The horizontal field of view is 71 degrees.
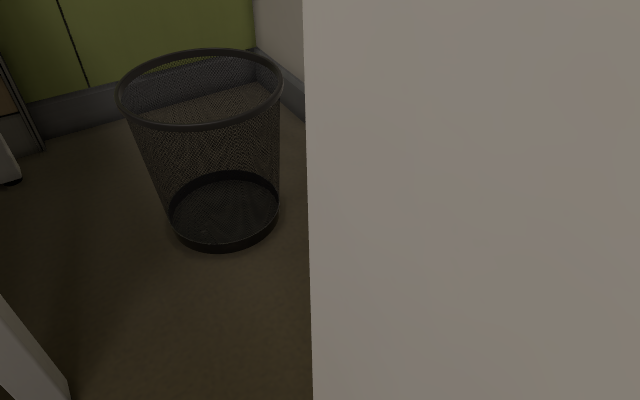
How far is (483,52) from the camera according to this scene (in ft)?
0.284

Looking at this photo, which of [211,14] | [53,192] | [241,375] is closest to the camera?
[241,375]

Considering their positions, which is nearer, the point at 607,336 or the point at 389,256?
the point at 607,336

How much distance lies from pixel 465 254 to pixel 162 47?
46.01 inches

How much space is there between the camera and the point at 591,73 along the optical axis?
0.232ft

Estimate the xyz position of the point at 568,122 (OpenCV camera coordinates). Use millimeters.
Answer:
(42, -13, 77)

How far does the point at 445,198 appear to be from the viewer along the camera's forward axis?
0.112 meters

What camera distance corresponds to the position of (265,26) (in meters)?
1.180

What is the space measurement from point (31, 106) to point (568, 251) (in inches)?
47.88

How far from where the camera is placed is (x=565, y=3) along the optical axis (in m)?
0.070

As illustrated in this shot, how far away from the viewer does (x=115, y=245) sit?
84.1cm

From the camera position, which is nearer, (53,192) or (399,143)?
(399,143)

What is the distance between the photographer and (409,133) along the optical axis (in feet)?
0.377

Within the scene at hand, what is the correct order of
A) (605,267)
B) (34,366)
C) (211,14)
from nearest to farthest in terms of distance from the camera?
(605,267)
(34,366)
(211,14)

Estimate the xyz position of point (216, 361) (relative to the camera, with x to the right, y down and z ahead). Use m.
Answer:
(-0.153, 0.239, 0.667)

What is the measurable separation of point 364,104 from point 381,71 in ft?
0.045

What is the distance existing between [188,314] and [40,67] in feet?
2.266

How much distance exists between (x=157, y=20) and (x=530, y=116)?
3.824 ft

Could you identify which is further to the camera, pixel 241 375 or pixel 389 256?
pixel 241 375

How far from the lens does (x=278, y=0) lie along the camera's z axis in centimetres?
106.9

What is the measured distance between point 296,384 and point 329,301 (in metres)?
0.481

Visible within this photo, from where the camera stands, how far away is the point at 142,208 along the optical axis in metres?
0.917

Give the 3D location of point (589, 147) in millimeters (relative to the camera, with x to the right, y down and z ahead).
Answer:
(45, -9, 75)
